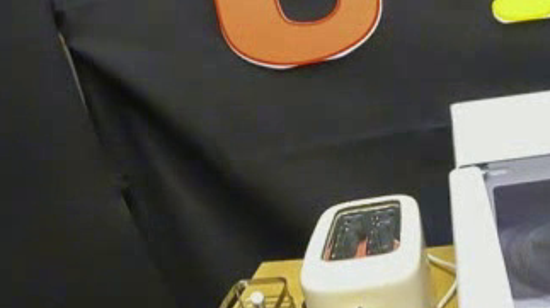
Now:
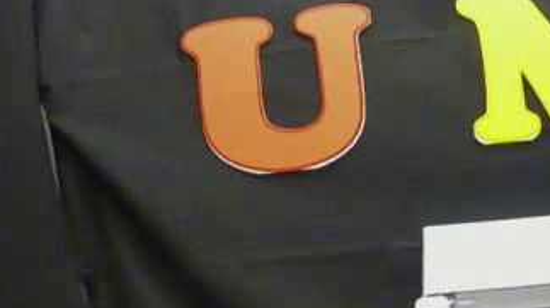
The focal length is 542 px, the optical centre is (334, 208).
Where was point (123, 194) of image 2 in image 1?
[151, 107]
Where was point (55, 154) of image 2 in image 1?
[78, 76]
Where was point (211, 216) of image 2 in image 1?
[241, 118]
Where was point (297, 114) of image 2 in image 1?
[313, 8]
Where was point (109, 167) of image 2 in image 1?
[134, 82]
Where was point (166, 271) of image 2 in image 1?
[202, 177]
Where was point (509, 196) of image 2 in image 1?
[535, 74]
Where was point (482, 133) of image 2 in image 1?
[501, 12]
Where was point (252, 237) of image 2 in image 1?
[284, 134]
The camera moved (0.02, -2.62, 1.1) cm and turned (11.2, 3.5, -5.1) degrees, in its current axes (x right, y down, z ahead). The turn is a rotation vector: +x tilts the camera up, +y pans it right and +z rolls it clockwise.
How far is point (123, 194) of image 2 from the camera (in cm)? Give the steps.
In image 1: (151, 107)
Lens distortion: too large to triangulate
Depth by eye ≈ 80.4 cm
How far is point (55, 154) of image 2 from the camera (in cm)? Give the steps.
In image 1: (78, 76)
Lens distortion: too large to triangulate
Depth by eye ≈ 80.3 cm
